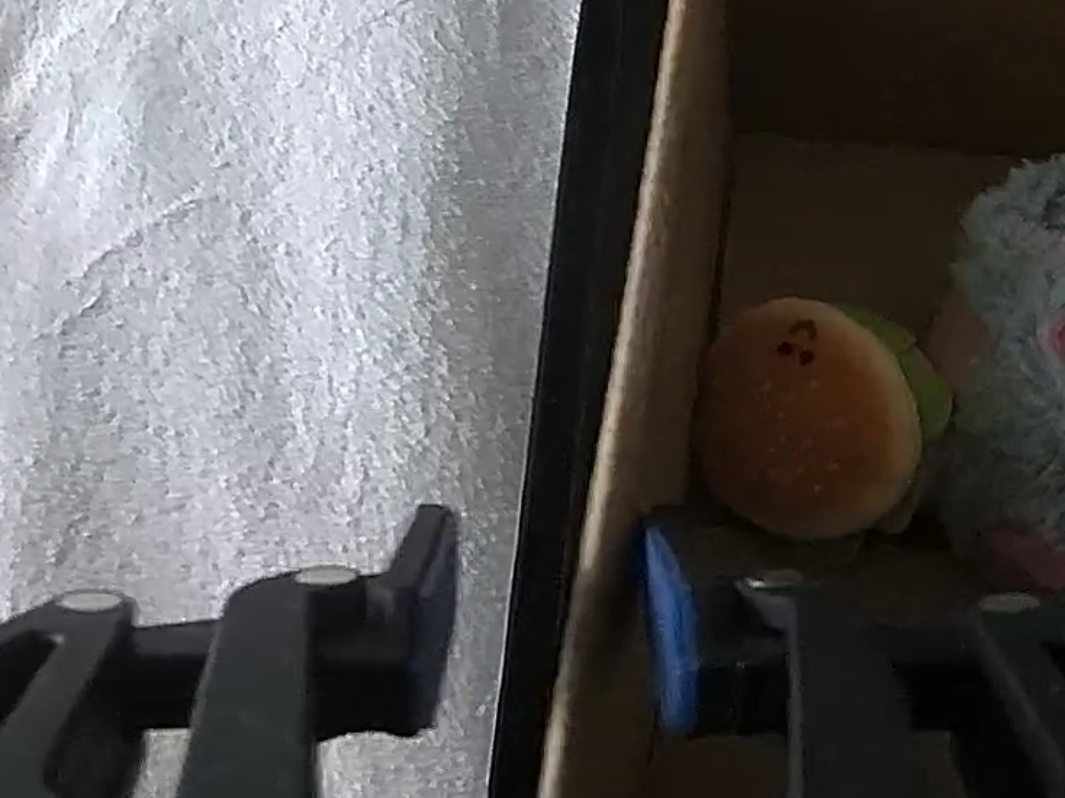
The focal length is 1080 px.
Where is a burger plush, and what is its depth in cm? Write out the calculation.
Position in the image: (820, 409)
Edge pixels: (797, 538), (844, 306)
Span in pixels = √((844 - 797)² + (538 - 306)²) = 237 px
True span ≈ 4.2 cm
Distance from the camera = focal length × true span / span in pixels = 1080 × 4.2 / 237 = 19.1 cm
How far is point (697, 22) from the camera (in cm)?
17.6
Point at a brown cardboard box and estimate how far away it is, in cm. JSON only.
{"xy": [884, 23], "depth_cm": 21.8}
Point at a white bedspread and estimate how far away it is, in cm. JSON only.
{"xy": [45, 174], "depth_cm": 31.2}
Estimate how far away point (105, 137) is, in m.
0.316
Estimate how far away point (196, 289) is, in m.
0.276
